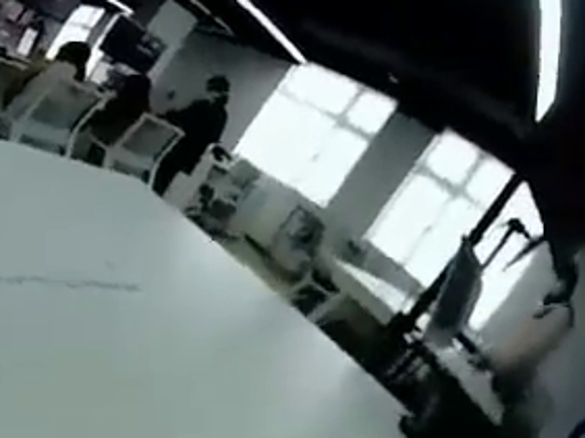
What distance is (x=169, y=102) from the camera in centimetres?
626.0

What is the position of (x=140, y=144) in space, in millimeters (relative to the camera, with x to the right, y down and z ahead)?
(-975, -535, 2779)

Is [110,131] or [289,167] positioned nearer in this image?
[110,131]

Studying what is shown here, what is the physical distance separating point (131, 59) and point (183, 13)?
9.936 feet

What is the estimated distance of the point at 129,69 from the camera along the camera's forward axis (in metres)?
3.40

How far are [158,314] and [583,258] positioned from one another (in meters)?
4.57

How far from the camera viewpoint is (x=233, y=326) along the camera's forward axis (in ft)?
2.01

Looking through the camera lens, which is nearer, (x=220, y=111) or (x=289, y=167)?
(x=220, y=111)

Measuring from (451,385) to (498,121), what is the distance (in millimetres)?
3841

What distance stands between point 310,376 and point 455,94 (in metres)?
4.20

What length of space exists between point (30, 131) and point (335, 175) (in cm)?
375.2

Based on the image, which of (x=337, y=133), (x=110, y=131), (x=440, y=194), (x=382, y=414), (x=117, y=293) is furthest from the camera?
(x=337, y=133)

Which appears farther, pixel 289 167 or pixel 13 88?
pixel 289 167

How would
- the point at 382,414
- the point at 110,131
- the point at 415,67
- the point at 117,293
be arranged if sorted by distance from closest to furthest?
the point at 117,293 < the point at 382,414 < the point at 110,131 < the point at 415,67

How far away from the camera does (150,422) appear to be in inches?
12.29

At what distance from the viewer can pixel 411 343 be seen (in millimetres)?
869

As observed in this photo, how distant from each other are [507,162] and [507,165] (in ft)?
0.08

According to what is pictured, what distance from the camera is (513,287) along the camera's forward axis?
3.97 m

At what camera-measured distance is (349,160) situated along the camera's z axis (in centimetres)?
528.3

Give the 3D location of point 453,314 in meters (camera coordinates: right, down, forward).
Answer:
(0.393, 0.209, 0.998)

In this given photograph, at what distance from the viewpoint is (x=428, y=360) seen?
82.9 centimetres

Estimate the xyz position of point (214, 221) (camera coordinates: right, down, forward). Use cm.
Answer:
(-85.6, 1.5, 486.2)

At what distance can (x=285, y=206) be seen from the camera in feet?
17.48
